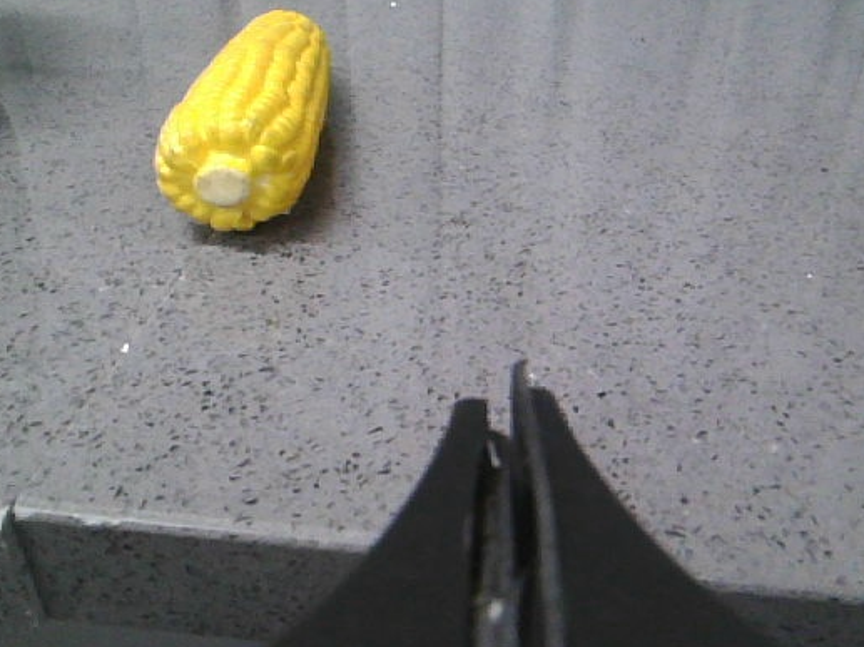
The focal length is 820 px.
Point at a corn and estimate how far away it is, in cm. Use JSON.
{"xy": [238, 142], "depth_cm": 26.6}
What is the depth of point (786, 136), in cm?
39.7
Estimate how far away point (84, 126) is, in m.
0.364
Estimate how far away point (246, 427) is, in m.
0.212
